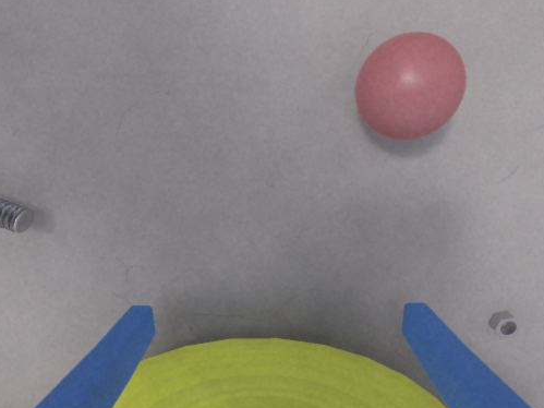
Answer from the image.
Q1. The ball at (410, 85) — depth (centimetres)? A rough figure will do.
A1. Approx. 9 centimetres

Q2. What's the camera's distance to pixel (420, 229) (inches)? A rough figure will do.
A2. Approx. 5 inches

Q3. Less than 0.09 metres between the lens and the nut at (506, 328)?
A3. No

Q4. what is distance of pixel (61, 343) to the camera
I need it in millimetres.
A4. Approx. 148 millimetres

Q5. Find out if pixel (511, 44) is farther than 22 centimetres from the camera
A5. No

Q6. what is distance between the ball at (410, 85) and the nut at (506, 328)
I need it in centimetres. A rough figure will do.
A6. Approx. 12 centimetres

